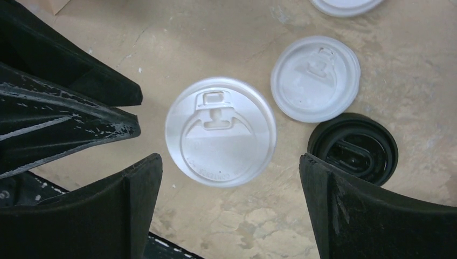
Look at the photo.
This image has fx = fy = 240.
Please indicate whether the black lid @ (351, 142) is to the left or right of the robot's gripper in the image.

Right.

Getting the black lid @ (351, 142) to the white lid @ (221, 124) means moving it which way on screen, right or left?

Left.

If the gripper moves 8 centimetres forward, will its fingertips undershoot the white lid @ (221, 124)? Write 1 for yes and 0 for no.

0

